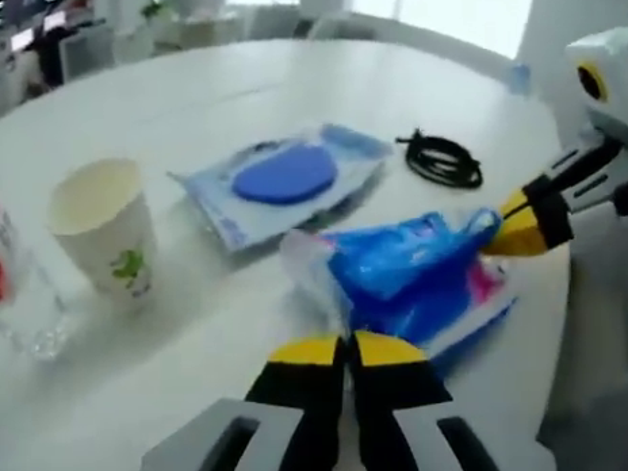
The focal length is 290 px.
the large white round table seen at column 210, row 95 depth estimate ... 44.5 cm
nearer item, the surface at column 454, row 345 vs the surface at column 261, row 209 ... the surface at column 454, row 345
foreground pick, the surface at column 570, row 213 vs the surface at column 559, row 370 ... the surface at column 570, row 213
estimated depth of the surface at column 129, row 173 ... 13.8 cm
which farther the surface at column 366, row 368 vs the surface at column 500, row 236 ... the surface at column 500, row 236
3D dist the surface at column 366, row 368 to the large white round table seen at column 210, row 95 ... 50.6 cm
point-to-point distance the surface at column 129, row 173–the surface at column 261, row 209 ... 11.7 cm
